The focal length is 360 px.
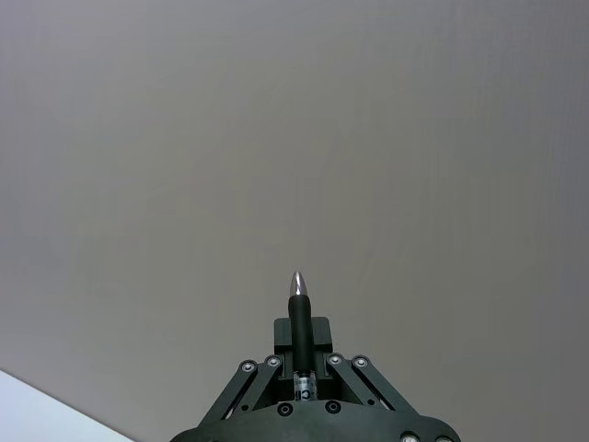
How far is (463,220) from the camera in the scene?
0.23 metres

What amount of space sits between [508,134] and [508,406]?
17.0cm

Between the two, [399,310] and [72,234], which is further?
[72,234]

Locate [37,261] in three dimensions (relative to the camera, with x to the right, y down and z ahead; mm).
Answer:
(-325, 52, 459)

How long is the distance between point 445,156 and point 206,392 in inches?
11.63

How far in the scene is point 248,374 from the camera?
135 millimetres

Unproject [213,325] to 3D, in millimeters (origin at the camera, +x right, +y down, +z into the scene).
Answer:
(-72, 96, 335)

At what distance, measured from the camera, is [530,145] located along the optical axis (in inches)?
8.37

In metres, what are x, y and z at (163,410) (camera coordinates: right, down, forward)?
(-0.133, 0.195, 0.371)

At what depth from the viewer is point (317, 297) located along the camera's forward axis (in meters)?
0.28

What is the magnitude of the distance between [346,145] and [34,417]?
1.481ft

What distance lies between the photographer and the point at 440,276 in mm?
241

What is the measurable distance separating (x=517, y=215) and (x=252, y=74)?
0.22 m

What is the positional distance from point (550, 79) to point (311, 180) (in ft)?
0.53

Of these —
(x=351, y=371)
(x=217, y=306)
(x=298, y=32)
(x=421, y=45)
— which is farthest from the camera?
(x=217, y=306)

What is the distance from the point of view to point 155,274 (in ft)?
1.20

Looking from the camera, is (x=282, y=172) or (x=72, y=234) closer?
(x=282, y=172)

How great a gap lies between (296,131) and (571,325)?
219mm

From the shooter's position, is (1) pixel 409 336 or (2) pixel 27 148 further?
(2) pixel 27 148

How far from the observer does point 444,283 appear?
24.0 centimetres

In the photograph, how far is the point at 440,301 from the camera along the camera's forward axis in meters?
0.24

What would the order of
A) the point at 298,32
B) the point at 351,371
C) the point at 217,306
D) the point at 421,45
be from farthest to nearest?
the point at 217,306 → the point at 298,32 → the point at 421,45 → the point at 351,371

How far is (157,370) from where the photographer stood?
37.2 cm
